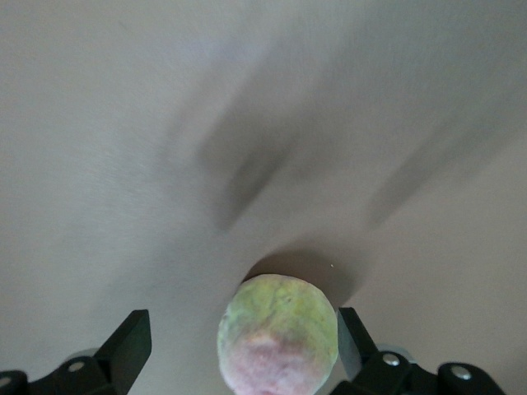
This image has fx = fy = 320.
Work out where to send the fingers, relative to themselves, to reach the yellowish fruit at [278, 337]. right by 0.7 inches, down by 0.9 inches and forward by 0.7 inches
